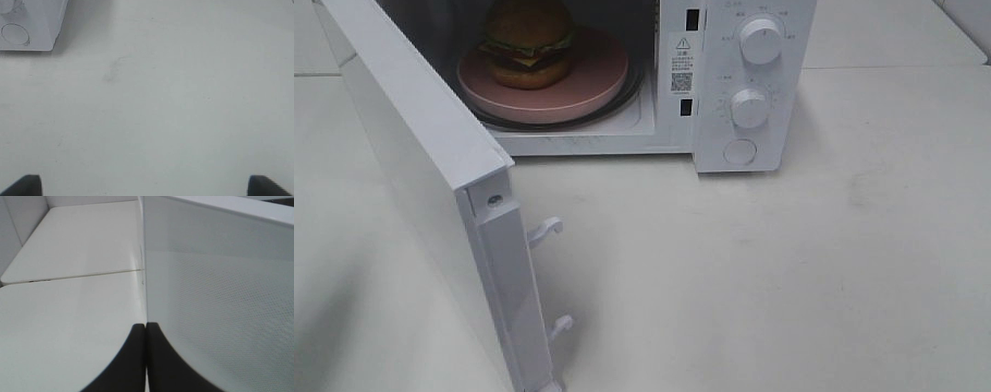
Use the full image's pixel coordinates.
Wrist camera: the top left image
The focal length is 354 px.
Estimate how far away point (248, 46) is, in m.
0.560
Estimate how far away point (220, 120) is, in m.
0.458
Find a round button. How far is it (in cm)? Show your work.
Location: (15, 35)
Endpoints: (1, 34), (28, 34)
Apparent span = 28 - 1 = 27 px
Physical span: about 3.6 cm
Distance = focal length * physical span / apparent span = 354 * 3.6 / 27 = 47.2 cm
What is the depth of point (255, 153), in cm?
42.4
